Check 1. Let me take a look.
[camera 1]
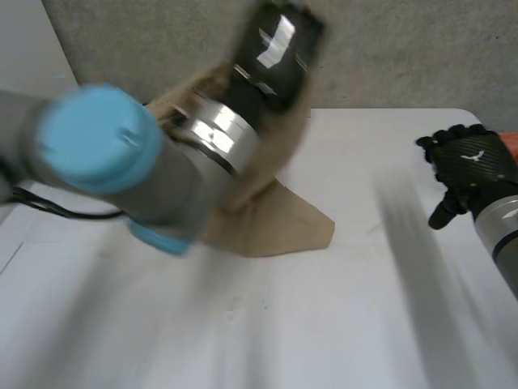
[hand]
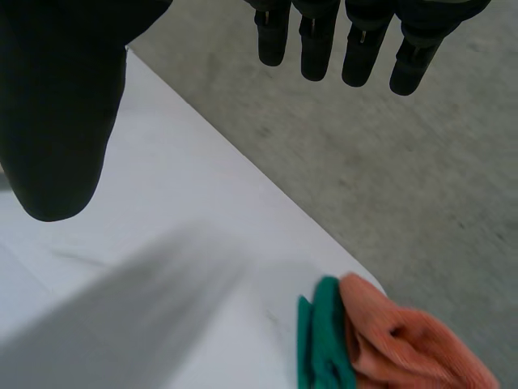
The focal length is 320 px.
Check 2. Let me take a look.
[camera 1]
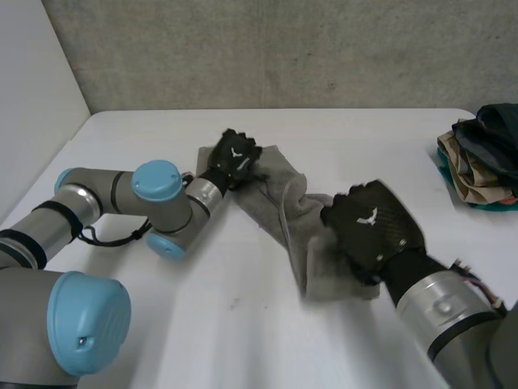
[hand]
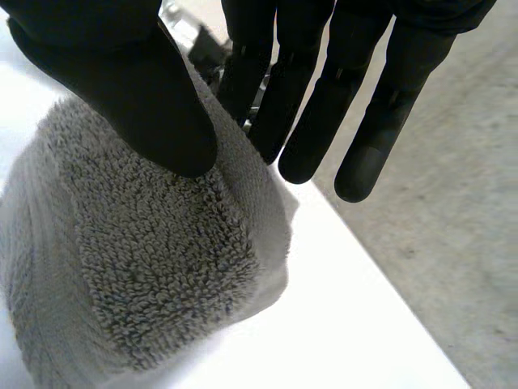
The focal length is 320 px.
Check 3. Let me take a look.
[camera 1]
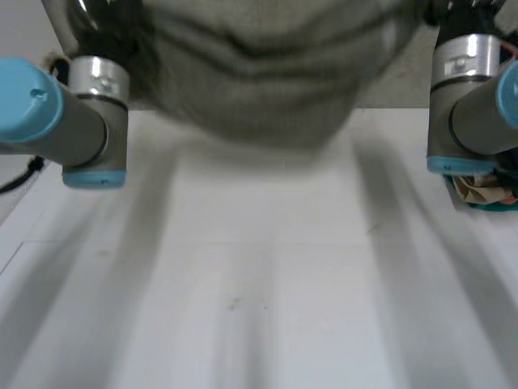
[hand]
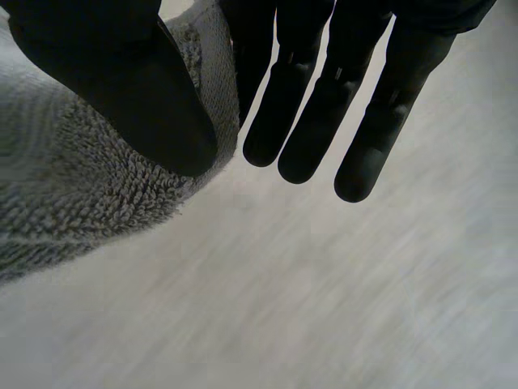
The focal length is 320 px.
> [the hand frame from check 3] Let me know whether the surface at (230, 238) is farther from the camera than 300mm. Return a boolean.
True
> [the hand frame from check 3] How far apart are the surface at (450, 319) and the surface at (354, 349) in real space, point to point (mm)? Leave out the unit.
250
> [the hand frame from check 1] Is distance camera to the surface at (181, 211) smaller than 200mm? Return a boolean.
False
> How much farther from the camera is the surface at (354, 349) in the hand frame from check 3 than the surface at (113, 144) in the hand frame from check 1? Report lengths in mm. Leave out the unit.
172
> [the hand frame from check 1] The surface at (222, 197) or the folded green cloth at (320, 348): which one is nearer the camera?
folded green cloth at (320, 348)
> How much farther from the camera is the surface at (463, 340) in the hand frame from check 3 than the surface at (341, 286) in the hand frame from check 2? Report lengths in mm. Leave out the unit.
173
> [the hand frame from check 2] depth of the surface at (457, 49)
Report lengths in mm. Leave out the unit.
649
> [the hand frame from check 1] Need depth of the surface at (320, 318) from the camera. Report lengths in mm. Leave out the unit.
376
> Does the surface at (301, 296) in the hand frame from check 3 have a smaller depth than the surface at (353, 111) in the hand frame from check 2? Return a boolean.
True
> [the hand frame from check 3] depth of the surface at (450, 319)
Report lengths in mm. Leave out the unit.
670
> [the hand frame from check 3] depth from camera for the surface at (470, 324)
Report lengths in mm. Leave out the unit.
686
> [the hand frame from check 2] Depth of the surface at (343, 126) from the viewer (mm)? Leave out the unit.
773
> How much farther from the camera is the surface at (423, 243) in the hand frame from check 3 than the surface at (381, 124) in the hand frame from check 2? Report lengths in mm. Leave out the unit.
575
